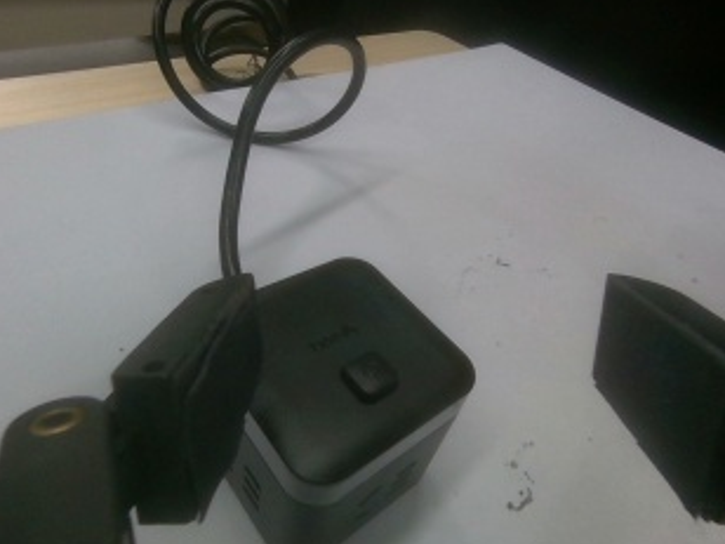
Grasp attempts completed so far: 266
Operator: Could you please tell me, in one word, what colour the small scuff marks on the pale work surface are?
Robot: Black
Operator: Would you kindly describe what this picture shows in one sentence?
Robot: A dark cube-shaped power socket with a button on top and a coiled cable sits on a pale surface between two dark gripper jaws.
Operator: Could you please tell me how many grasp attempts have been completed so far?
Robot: So far, 266 grasp attempts have been completed.
Operator: What's the distance to pixel x=31, y=71 from the camera position? In millimeters, please. A rough figure will do.
Robot: 1289 millimeters or so.
